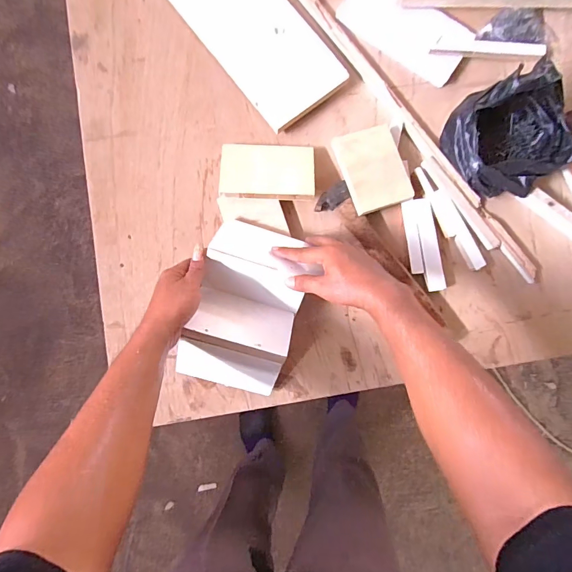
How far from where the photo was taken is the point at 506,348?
0.610 metres

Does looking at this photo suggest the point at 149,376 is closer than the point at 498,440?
No

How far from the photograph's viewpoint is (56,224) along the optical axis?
4.193 ft

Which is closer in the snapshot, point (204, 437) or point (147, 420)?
point (147, 420)

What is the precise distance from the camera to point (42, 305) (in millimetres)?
1251

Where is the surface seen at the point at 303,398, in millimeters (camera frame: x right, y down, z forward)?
(26, 176, 600)

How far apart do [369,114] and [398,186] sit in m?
0.141

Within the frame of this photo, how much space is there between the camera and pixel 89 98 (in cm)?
61.1

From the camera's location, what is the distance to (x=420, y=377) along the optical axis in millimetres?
387

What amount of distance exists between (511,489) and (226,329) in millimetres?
355

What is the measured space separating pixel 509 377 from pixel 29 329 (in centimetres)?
160.0

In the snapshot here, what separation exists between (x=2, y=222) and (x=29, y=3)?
2.429 feet

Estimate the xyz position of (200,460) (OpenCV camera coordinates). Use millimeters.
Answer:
(-278, 567, 1249)

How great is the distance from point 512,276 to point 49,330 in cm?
132.4

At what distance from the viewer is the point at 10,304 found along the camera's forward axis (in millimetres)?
1231

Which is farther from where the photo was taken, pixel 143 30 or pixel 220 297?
pixel 143 30

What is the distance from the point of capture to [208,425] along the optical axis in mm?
1276

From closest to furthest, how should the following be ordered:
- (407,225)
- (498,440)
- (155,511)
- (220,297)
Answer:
(498,440), (220,297), (407,225), (155,511)

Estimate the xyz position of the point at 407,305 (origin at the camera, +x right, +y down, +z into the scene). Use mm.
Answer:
(137, 22, 434)

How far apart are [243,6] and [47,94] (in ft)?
3.348

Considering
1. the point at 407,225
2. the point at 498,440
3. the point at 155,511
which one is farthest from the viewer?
the point at 155,511

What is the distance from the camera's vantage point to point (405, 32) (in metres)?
0.618

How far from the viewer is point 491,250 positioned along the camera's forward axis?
2.012ft
